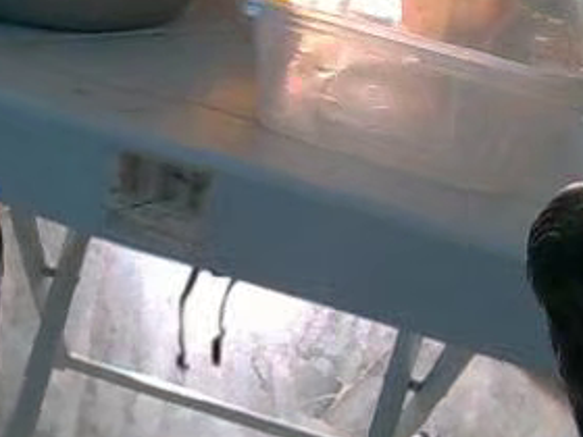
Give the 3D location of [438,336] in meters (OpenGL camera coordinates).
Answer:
(0.046, -0.037, -0.278)

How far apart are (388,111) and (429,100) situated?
0.014 m

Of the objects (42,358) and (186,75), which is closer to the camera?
(186,75)

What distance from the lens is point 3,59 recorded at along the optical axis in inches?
11.39

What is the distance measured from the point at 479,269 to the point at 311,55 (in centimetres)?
8.6

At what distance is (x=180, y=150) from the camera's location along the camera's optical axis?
267 mm

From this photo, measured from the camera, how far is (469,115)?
27.5cm

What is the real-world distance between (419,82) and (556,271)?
0.182 meters

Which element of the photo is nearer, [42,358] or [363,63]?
[363,63]

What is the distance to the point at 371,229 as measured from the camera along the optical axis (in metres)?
0.268

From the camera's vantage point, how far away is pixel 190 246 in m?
0.279

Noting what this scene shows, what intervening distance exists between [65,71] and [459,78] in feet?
0.441

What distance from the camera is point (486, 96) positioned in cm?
26.9

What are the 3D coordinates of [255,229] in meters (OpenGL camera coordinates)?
(-0.012, -0.004, -0.272)

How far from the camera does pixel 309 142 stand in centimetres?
28.9

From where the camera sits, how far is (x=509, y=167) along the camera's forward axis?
11.31 inches

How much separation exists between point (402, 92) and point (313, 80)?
2.9cm

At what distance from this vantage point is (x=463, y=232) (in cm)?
26.6

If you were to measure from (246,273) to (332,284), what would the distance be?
2.8cm

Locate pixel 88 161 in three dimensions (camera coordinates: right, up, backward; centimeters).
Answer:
(-6.7, 1.9, -27.2)
